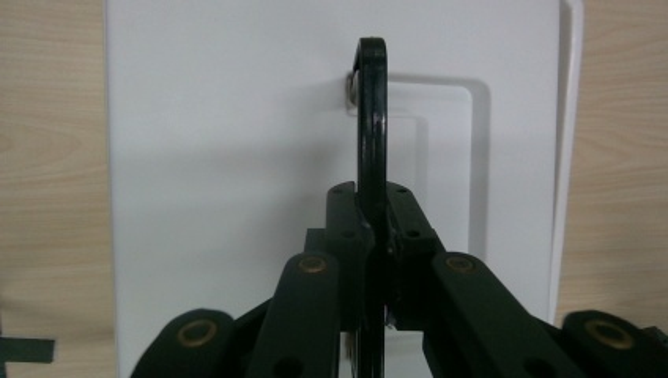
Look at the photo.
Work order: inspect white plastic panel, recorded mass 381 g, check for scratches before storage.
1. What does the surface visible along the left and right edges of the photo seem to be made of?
It seems to be made of light wood or a wood-grain laminate.
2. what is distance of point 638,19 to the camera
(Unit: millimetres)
349
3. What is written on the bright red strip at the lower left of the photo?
The strip is dark, not red.
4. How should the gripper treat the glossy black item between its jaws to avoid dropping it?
Keep a firm, steady grip on it and move it slowly.
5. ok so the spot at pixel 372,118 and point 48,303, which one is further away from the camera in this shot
point 48,303
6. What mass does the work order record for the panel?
The work order records a mass of 381 g.
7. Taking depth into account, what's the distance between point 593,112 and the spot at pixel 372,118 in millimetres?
382
